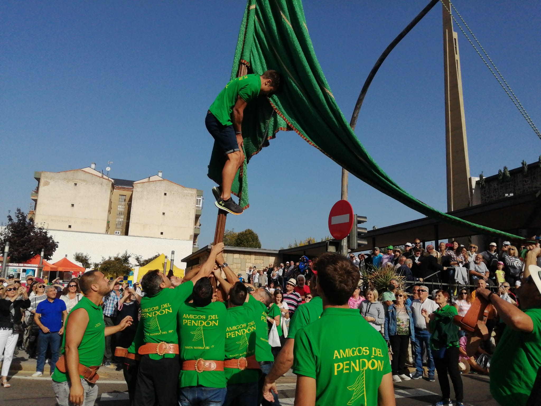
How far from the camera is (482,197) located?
20.0 meters

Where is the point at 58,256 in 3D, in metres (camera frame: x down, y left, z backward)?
(6.63, 26.15, -56.06)

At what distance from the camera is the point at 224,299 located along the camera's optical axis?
5371 mm

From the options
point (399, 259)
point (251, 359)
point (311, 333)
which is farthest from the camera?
point (399, 259)

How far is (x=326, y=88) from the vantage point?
379 centimetres

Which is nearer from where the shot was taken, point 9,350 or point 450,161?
point 9,350

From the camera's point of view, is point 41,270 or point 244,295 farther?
point 41,270

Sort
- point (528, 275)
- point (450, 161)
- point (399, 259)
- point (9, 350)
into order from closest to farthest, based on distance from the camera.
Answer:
point (528, 275) < point (9, 350) < point (399, 259) < point (450, 161)

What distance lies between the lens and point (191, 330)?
14.2ft

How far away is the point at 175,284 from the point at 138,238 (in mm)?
56470

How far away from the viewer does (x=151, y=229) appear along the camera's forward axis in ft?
214

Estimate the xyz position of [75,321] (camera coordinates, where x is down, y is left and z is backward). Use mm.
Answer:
(1086, 1788, -4176)

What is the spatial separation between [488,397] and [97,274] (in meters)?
7.17

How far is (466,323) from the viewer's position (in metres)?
3.31

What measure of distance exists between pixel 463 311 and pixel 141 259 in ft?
177

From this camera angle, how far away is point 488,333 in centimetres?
365

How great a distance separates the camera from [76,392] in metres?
3.91

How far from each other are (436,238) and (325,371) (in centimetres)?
1437

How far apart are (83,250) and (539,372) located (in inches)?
2351

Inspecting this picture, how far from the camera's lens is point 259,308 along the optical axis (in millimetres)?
5238

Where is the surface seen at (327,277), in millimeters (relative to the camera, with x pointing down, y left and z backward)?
(426, -326, -2592)

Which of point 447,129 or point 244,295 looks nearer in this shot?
point 244,295

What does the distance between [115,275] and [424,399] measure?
46551mm
